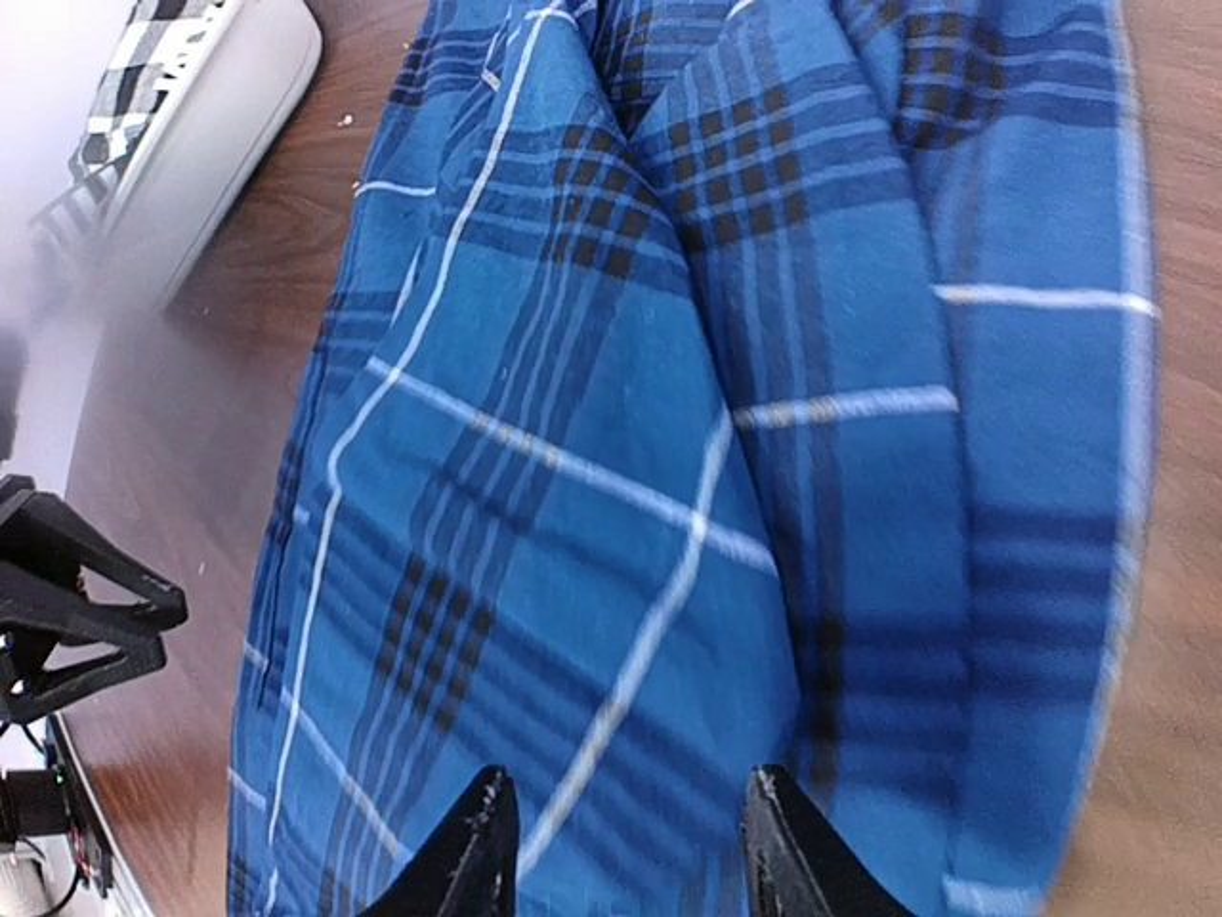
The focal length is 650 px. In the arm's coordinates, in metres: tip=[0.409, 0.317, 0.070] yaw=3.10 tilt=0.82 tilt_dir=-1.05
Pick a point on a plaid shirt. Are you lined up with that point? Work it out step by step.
Plaid shirt: at (718, 449)
Spot straight below the gripper: (713, 760)
Error right in the picture ≈ 0.005 m
Error up in the picture ≈ 0.063 m
Picture right, in the arm's axes = (cos(yaw), sin(yaw)) = (cos(3.10), sin(3.10)) = (-0.999, 0.042)
Picture up, in the arm's axes = (-sin(yaw), cos(yaw)) = (-0.042, -0.999)
Move = error right × picture right + error up × picture up = 0.005 × (-0.999, 0.042) + 0.063 × (-0.042, -0.999) = (-0.008, -0.063) m
Target = tip + move = (0.409, 0.317) + (-0.008, -0.063) = (0.401, 0.254) m
Distance to move = √((-0.008)² + (-0.063)²) = 0.064 m
Lined up (within 0.02 m)? 0.064 ≥ 0.02, so no
